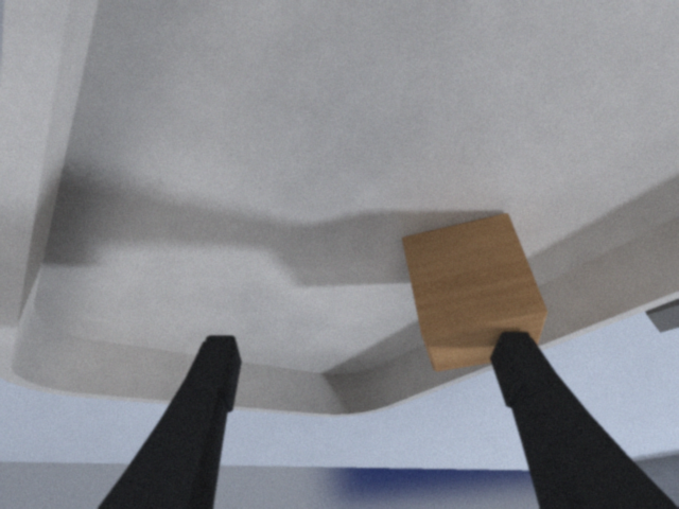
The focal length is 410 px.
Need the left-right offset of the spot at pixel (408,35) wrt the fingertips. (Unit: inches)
0.2 inches right.

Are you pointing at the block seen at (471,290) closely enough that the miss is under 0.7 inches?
No.

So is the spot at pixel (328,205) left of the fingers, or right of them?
Left.

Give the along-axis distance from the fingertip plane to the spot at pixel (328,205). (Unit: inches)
Approx. 1.1 inches.

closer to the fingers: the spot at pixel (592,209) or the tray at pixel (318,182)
The tray.

